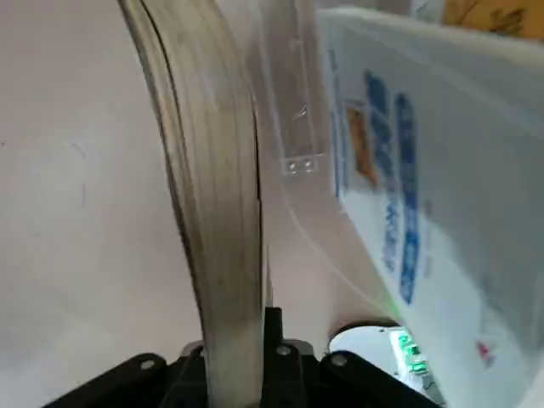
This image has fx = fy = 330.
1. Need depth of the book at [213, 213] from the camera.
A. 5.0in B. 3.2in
B
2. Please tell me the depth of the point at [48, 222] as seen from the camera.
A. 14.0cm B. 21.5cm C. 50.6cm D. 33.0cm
C
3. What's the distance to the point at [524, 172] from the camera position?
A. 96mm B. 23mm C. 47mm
A
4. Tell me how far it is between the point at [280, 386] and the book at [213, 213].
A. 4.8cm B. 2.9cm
A
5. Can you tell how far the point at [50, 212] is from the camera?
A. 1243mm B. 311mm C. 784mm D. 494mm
D
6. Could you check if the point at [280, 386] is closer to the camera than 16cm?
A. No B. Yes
B
